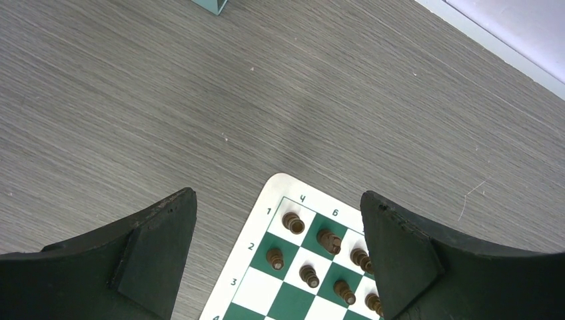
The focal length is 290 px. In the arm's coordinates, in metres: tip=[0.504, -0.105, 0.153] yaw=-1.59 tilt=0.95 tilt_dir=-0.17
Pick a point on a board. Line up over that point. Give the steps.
Board: pixel (260, 293)
Spot straight below the gripper: (252, 188)
Offset right in the image: about 0.009 m
Offset up in the image: about -0.101 m
Image right, in the arm's axes = (cos(yaw), sin(yaw)) = (cos(-1.59), sin(-1.59)) = (-0.019, -1.000)
Image up, in the arm's axes = (-sin(yaw), cos(yaw)) = (1.000, -0.019)
Move = offset right * image right + offset up * image up = 0.009 * (-0.019, -1.000) + (-0.101) * (1.000, -0.019) = (-0.101, -0.007) m
Goal = tip + move = (0.504, -0.105) + (-0.101, -0.007) = (0.403, -0.112) m
Length of the move = sqrt((-0.101)^2 + (-0.007)^2) = 0.101 m
Lined up before the move (within 0.02 m)? 0.101 >= 0.02, so no
